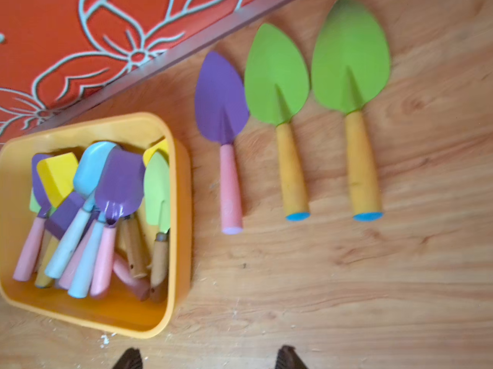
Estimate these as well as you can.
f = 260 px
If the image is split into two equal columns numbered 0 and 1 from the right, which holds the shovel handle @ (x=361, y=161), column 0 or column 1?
Column 0

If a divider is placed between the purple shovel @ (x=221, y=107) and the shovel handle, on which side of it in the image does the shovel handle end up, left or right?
Right

